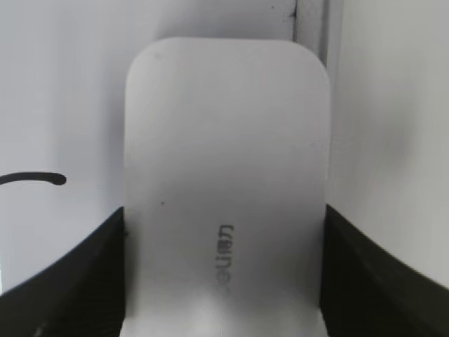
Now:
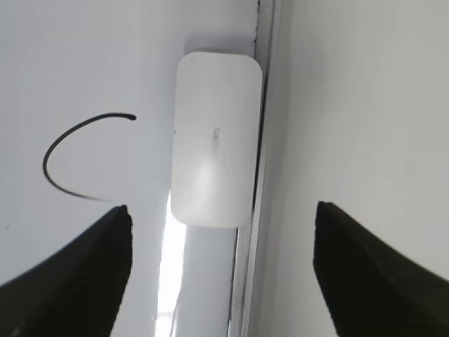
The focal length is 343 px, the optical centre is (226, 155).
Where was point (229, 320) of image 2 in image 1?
out of view
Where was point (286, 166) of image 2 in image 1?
hidden
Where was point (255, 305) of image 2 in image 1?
out of view
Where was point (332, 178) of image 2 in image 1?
[433, 261]
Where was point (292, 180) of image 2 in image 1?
hidden
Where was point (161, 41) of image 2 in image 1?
[108, 28]
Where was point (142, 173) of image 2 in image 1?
hidden
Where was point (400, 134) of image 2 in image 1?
out of view
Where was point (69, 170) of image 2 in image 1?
out of view
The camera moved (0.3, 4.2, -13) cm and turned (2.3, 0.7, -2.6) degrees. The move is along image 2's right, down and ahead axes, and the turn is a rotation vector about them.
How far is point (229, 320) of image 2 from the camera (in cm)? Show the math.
In image 1: out of view, so can't triangulate
Estimated depth ≈ 29.9 cm
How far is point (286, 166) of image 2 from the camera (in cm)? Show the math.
In image 1: hidden, so can't triangulate
Estimated depth ≈ 29.2 cm
